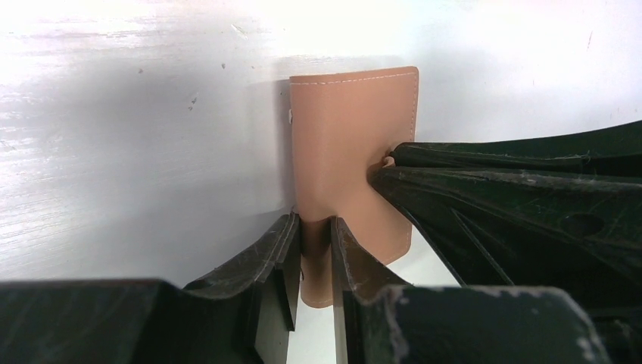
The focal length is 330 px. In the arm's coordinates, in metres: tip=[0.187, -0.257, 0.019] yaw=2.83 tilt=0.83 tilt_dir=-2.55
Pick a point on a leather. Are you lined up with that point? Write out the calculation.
Leather: at (352, 144)
Where the gripper would land if lowered vertically: (315, 222)
Gap right in the image ≈ 0.015 m
Gap up in the image ≈ 0.035 m
Image right, in the arm's axes = (cos(yaw), sin(yaw)) = (cos(2.83), sin(2.83)) = (-0.952, 0.307)
Image up, in the arm's axes = (-sin(yaw), cos(yaw)) = (-0.307, -0.952)
Move = gap right × image right + gap up × image up = 0.015 × (-0.952, 0.307) + 0.035 × (-0.307, -0.952) = (-0.025, -0.029) m
New position = tip + move = (0.187, -0.257) + (-0.025, -0.029) = (0.162, -0.286) m
Length of the move = √((-0.025)² + (-0.029)²) = 0.038 m
Lined up (within 0.02 m)? 0.038 ≥ 0.02, so no
